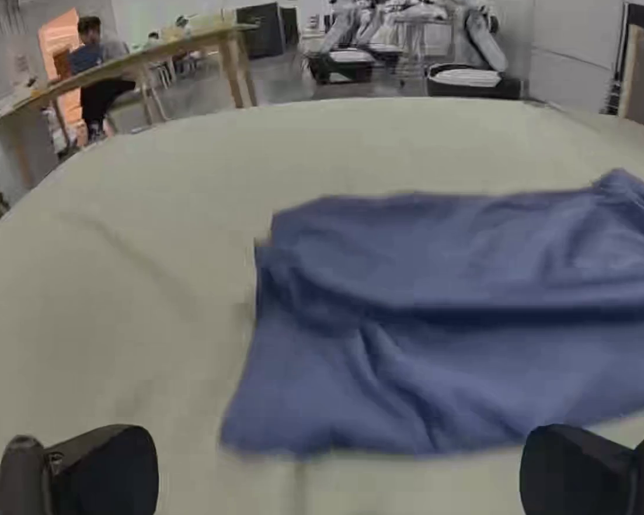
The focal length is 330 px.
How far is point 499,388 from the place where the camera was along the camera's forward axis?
192 mm

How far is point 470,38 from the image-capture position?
198.3 cm

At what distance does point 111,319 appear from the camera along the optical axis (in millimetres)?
291

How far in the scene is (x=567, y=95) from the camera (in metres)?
2.153

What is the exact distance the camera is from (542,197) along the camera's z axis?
0.364 metres

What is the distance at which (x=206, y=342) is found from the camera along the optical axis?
0.856ft

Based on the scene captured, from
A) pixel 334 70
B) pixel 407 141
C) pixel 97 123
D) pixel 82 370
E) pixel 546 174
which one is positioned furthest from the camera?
pixel 334 70

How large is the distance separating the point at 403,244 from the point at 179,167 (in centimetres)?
49.1

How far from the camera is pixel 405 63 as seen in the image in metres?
4.023

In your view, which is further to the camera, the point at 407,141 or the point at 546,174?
the point at 407,141

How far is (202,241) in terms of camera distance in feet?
1.256

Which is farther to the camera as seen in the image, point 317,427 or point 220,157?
point 220,157

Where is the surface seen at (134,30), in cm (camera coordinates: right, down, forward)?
(-374.8, -449.7, 491.3)

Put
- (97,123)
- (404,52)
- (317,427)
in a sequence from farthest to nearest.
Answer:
(404,52)
(97,123)
(317,427)

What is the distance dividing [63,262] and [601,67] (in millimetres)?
3243

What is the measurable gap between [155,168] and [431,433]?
2.206 ft

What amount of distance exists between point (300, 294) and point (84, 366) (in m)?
0.215

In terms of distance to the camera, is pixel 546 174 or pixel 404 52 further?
pixel 404 52

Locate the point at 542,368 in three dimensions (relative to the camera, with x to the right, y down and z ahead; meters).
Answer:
(0.162, 0.082, 0.200)

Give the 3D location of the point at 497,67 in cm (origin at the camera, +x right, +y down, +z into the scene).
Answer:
(131.0, -146.3, 202.9)

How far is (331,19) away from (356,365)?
3876 millimetres

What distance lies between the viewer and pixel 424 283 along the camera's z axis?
0.854 feet

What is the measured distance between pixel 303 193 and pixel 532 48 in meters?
3.365
